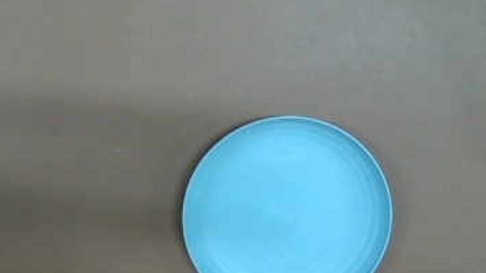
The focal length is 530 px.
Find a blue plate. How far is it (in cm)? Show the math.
Location: (287, 217)
Opposite edges: (186, 196), (389, 237)
Span in the image = √((389 - 186)² + (237 - 196)²) = 207 px
Actual span ≈ 20.3 cm
Distance from the camera = focal length × actual span / span in the image = 530 × 20.3 / 207 = 52.0 cm
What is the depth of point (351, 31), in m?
0.49
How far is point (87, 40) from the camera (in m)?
0.49
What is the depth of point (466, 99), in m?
0.50
